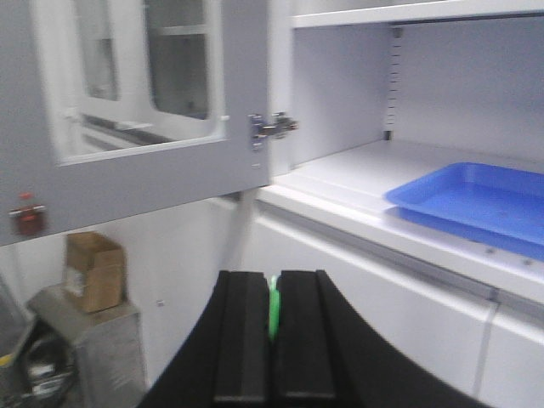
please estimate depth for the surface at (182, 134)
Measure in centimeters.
64.9

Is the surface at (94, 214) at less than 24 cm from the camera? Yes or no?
No

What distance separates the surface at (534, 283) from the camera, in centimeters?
45.1

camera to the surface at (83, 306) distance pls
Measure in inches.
50.0

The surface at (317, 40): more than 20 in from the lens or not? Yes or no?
Yes

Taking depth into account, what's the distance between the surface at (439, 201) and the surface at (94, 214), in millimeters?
502

